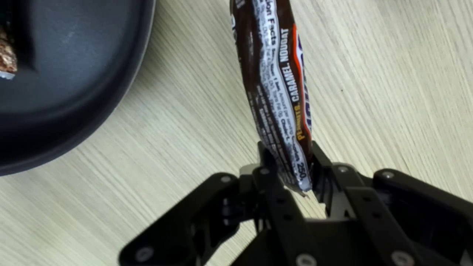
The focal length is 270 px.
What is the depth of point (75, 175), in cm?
25.3
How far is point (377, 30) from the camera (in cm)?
21.8
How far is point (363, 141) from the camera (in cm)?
25.4
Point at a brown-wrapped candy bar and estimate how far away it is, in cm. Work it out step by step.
Location: (277, 74)
Opposite edges: (248, 100), (307, 88)
Span in the image = sqrt((307 - 248)^2 + (100 - 88)^2) = 60 px
True span ≈ 3.1 cm
Distance = focal length * true span / span in the image = 270 * 3.1 / 60 = 13.9 cm
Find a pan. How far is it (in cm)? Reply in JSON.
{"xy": [92, 127], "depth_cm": 17.4}
